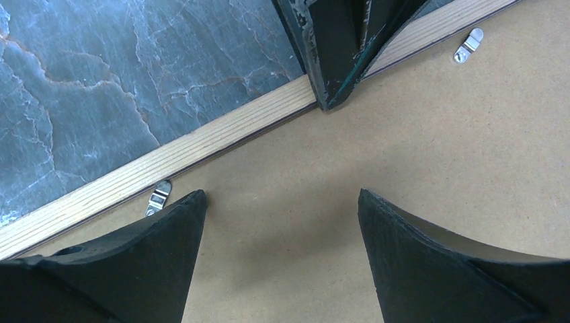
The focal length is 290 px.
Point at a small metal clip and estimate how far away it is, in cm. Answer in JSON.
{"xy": [472, 43], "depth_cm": 16.2}
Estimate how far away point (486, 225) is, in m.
0.160
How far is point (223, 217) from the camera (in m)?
0.155
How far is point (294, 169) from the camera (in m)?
0.157
